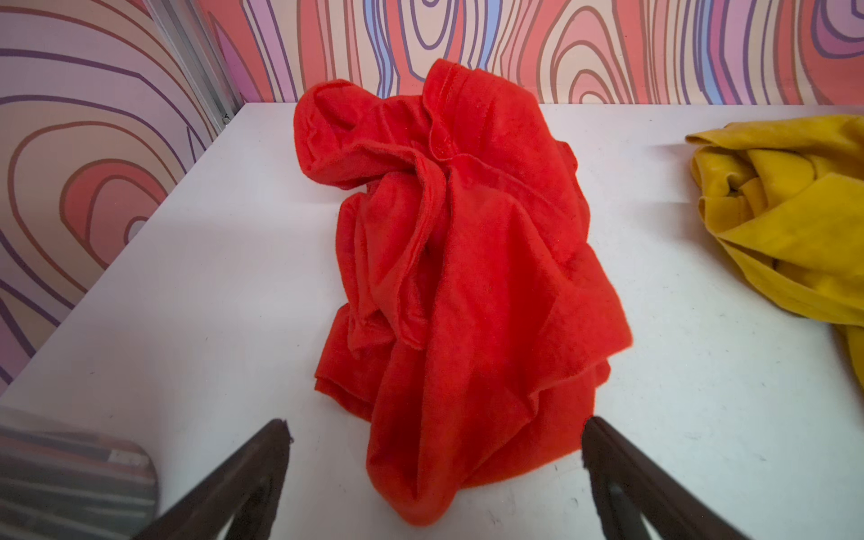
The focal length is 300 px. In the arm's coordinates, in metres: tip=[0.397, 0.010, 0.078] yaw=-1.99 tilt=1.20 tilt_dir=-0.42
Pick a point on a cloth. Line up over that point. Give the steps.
Cloth: at (478, 330)
Spot straight below the gripper: (431, 463)
Gap right in the image ≈ 0.022 m
Gap up in the image ≈ 0.044 m
Image right, in the arm's axes = (cos(yaw), sin(yaw)) = (cos(-1.99), sin(-1.99)) = (-0.407, -0.913)
Image up, in the arm's axes = (-sin(yaw), cos(yaw)) = (0.913, -0.407)
Move = gap right × image right + gap up × image up = 0.022 × (-0.407, -0.913) + 0.044 × (0.913, -0.407) = (0.031, -0.038) m
New position = tip + move = (0.397, 0.010) + (0.031, -0.038) = (0.428, -0.028) m
Distance to move = √(0.031² + (-0.038)²) = 0.049 m
Lined up already (within 0.02 m)? 0.049 ≥ 0.02, so no
